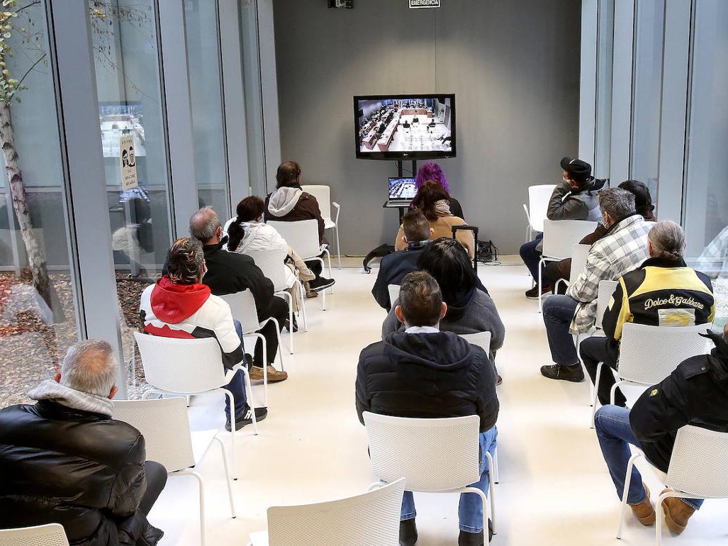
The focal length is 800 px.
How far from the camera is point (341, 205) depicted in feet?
31.7

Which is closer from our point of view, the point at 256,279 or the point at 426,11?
the point at 256,279

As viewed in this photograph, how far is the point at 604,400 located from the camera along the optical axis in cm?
452

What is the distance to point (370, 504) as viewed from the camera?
2419 mm

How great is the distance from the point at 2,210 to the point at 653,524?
3138 mm

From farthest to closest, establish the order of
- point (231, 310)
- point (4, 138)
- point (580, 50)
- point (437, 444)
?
point (580, 50), point (231, 310), point (4, 138), point (437, 444)

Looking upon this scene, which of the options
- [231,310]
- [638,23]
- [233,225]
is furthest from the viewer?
[638,23]

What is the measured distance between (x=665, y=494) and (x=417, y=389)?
3.29ft

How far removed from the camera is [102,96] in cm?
453

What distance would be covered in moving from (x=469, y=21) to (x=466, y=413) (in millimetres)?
6967

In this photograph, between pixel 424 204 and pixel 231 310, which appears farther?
pixel 424 204

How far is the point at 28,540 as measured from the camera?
7.42 ft

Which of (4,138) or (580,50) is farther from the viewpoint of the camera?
(580,50)

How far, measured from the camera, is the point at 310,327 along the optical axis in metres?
6.70

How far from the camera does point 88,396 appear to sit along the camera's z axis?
2.58 meters

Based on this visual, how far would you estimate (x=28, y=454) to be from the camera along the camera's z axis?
2455 millimetres

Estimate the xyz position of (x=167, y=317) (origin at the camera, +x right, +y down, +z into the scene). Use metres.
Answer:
(-0.99, 0.22, 4.06)

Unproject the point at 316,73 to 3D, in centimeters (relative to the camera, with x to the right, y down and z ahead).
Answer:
(-55, -232, 933)

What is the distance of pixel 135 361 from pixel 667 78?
431 centimetres

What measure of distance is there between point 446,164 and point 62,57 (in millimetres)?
5980

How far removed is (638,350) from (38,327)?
9.22 feet

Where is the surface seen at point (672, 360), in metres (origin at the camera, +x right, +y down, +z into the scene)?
(1.47, 0.42, 3.77)

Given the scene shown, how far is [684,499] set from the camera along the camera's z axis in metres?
3.40
